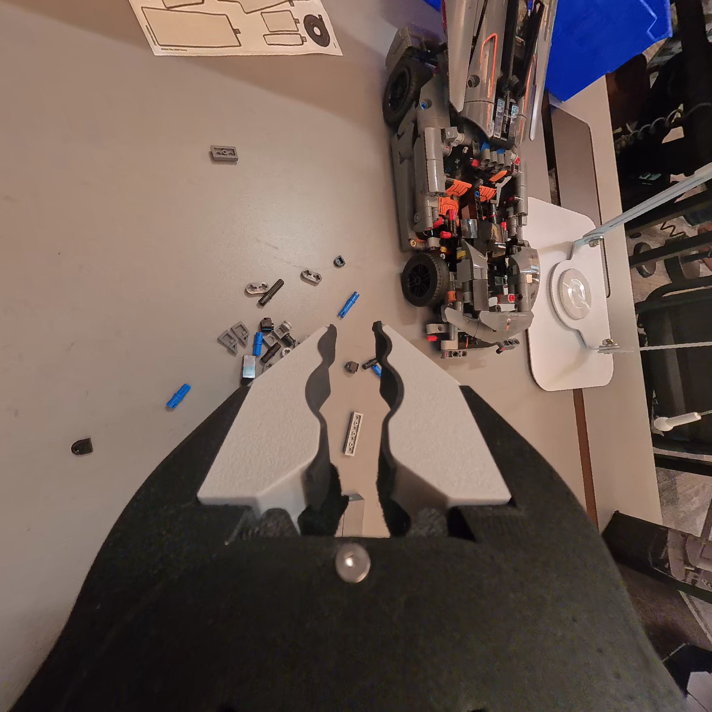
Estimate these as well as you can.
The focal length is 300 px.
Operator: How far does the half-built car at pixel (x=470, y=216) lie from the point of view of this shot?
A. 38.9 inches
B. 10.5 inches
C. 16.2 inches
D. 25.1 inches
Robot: B.
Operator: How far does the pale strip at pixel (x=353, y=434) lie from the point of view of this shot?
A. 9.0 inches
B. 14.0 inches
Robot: A.
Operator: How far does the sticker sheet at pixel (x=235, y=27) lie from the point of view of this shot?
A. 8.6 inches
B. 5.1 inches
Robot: A.
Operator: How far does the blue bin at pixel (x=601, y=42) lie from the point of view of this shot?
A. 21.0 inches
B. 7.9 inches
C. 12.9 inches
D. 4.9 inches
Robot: C.
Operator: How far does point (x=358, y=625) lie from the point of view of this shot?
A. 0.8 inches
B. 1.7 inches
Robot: B.
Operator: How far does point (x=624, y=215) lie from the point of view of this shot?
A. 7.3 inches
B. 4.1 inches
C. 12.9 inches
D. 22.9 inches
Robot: C.
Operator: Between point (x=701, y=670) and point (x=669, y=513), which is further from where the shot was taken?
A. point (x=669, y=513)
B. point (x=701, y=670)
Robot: A.
